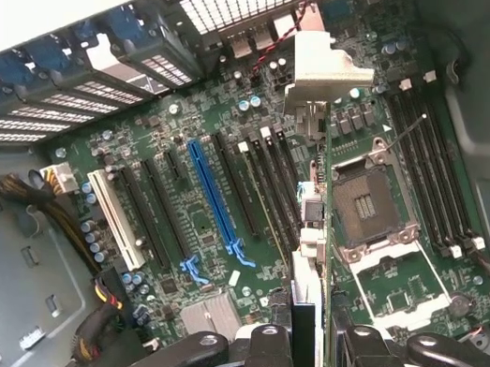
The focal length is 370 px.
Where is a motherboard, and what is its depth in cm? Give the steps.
Position in the image: (204, 168)
Opposite edges: (124, 282), (455, 142)
Apparent size = sqrt((455 - 124)^2 + (282 - 142)^2) = 359 px
Physical size ≈ 30.3 cm
Depth = focal length * physical size / apparent size = 370 * 30.3 / 359 = 31.2 cm
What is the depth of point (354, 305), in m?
0.324
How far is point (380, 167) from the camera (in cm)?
30.7
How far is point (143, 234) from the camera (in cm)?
31.0
